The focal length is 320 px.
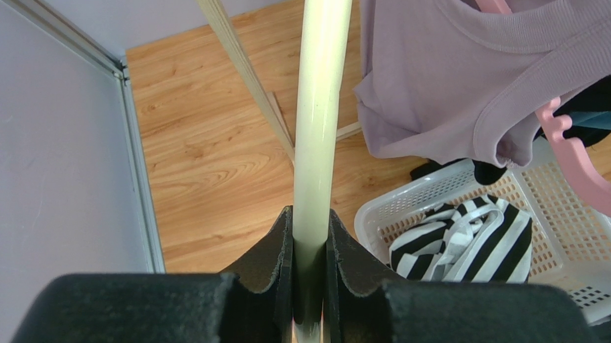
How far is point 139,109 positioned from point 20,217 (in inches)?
12.43

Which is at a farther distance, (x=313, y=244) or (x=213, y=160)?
(x=213, y=160)

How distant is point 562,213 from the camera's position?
507 millimetres

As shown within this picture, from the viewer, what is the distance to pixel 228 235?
0.60 metres

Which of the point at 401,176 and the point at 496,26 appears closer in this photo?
the point at 496,26

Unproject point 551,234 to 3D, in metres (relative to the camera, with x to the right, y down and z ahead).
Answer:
(0.424, 0.109, 0.537)

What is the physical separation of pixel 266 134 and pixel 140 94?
28.8cm

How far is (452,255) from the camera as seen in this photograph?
499 millimetres

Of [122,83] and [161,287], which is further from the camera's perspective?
[122,83]

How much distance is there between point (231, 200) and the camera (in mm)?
615

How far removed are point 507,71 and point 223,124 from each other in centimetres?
52.2

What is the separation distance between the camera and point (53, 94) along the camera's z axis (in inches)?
21.24

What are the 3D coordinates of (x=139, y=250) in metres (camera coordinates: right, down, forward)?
(-0.320, 0.153, 0.621)

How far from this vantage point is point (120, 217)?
23.64 inches

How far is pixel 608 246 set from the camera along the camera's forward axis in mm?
456

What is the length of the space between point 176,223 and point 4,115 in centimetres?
29.7

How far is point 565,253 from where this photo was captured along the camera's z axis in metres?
0.53

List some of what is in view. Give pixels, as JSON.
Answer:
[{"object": "bare cream hanger", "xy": [321, 103]}]
